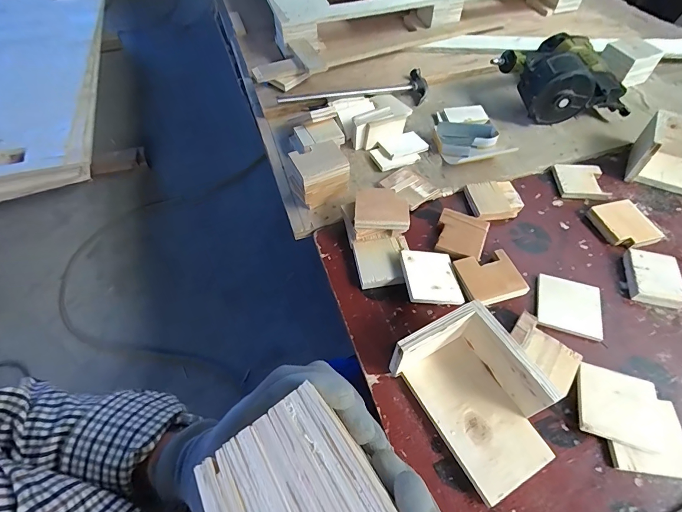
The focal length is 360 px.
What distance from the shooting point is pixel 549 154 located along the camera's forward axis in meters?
0.759

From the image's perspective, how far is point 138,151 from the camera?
1.436 meters

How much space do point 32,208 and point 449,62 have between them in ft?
4.926

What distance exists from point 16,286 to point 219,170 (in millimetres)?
937

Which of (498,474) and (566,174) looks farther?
(566,174)

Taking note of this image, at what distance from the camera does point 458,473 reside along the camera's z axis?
439mm

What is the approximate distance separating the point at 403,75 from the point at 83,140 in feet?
3.965

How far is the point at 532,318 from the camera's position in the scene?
0.534 m

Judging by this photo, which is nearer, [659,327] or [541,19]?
[659,327]

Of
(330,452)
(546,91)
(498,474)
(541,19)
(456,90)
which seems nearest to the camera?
(330,452)

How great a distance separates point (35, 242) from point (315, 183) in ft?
4.039

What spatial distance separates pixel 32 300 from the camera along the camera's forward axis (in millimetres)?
1235

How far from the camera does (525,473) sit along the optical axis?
42.4 cm

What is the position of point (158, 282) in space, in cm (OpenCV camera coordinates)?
(-70.8, 10.4, 140.3)

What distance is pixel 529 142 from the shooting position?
0.788 metres

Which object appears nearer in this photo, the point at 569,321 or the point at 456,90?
the point at 569,321

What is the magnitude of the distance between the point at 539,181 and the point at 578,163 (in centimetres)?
9.0

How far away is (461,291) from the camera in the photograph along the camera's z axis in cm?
57.1

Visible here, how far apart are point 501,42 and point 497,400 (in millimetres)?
915

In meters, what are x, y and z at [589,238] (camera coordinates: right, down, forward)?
(0.438, -0.031, 0.638)

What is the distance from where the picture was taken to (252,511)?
18.2 centimetres

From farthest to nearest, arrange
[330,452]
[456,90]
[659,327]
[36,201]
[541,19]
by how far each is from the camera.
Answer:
[36,201] > [541,19] > [456,90] > [659,327] > [330,452]

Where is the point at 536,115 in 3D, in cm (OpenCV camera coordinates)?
(42.3, -30.5, 78.3)
